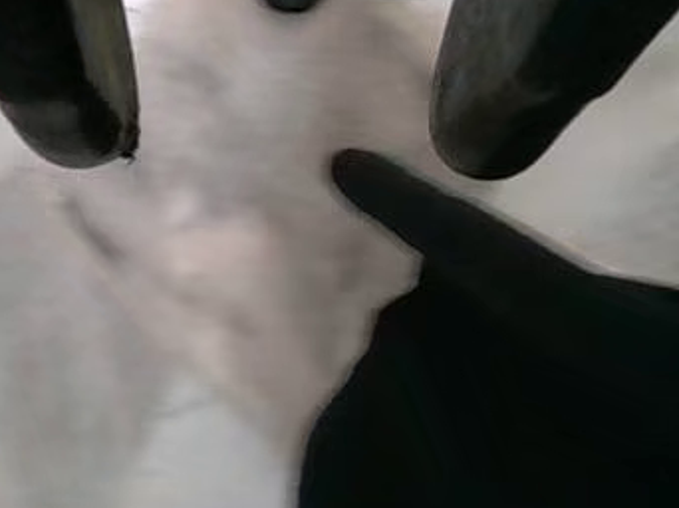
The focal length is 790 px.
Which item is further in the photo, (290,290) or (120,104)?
(290,290)

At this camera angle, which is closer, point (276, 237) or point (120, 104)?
point (120, 104)

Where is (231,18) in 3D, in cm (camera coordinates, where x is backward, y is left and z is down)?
(-58.4, 8.1, -17.7)

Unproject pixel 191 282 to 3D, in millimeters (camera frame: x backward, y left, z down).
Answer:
(-631, 119, 23)

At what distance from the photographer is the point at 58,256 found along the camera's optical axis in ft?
2.000

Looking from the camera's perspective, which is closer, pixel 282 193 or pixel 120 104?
pixel 120 104

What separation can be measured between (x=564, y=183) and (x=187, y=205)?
30.3 cm

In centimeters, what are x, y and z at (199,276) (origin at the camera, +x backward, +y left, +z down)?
(-63.1, 11.2, 1.8)

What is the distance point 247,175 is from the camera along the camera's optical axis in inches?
24.27

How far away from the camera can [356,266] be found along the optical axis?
647 mm

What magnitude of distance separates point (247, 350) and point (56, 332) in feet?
0.506

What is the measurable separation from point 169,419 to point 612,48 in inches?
24.64

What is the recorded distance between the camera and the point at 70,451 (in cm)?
64.9

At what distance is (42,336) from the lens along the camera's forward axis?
62.2cm

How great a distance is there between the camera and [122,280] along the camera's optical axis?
2.040ft

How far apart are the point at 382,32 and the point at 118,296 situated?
0.293 meters

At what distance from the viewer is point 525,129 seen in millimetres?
88

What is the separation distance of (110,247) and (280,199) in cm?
14.0

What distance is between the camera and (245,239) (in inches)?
24.75

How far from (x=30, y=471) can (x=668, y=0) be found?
0.678 meters

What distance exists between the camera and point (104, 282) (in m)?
0.620
